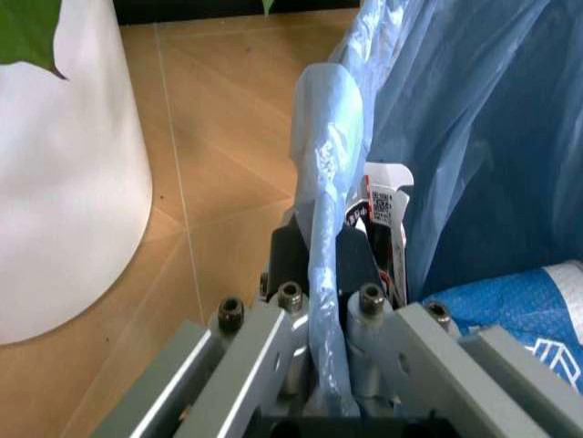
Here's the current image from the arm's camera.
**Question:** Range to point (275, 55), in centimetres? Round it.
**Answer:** Estimated at 72 cm.

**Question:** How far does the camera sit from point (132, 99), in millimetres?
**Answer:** Looks like 410 mm.

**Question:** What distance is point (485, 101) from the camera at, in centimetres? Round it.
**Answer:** It's about 17 cm away.

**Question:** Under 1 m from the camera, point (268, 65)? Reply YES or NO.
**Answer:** YES

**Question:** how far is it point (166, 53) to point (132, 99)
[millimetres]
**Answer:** Estimated: 298 mm.

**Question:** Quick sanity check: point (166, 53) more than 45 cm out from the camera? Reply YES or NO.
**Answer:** YES

